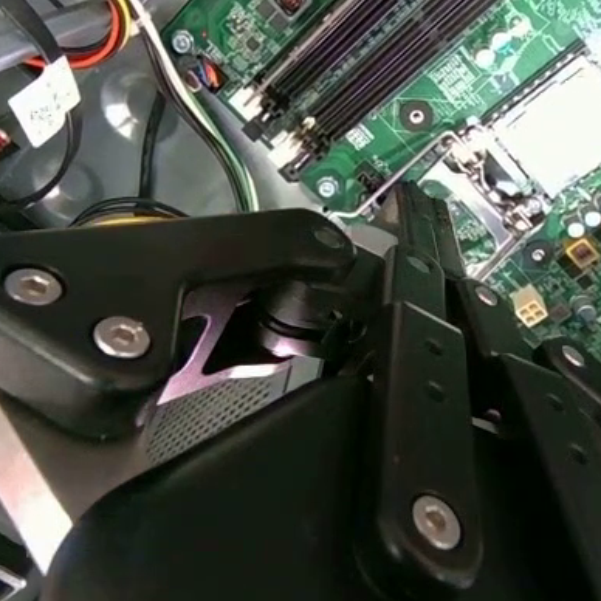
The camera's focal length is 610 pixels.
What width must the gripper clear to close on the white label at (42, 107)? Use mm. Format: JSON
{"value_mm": 11}
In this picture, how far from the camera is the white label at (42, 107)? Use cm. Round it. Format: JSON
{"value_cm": 15}
